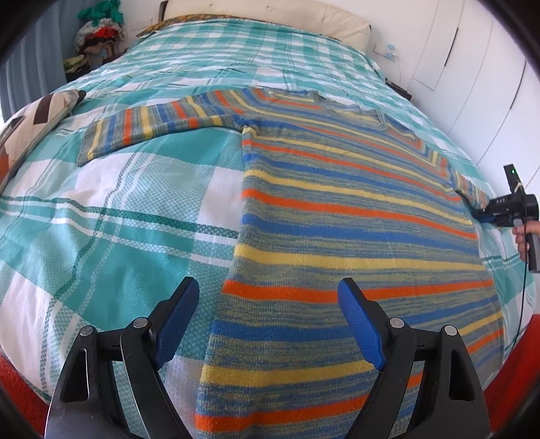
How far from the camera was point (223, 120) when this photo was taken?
0.230m

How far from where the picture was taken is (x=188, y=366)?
0.279 ft

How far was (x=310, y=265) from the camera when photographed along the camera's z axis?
0.140 meters

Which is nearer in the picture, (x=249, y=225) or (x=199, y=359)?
(x=199, y=359)

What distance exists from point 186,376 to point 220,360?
0.022 meters

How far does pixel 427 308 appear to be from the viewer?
0.412 feet

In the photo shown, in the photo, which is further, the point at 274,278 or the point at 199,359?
the point at 274,278

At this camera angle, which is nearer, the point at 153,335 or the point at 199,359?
the point at 153,335

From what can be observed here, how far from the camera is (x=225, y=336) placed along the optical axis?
0.332ft

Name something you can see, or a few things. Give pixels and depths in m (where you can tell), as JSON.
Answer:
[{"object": "patterned cushion", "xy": [30, 124]}, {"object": "striped knit sweater", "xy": [337, 216], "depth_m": 0.171}, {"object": "cream headboard", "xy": [270, 13]}]

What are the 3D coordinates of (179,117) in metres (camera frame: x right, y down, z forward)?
(-0.114, -0.137, 0.226)

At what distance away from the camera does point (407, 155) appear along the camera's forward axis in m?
0.286

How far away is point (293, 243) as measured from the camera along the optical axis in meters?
0.149

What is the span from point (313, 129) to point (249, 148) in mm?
108

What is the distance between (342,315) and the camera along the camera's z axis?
0.393 ft

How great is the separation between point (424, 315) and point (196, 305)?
170mm

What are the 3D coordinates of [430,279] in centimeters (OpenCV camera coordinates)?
(14.9, 5.1, 14.3)

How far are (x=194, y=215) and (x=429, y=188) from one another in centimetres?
30.7
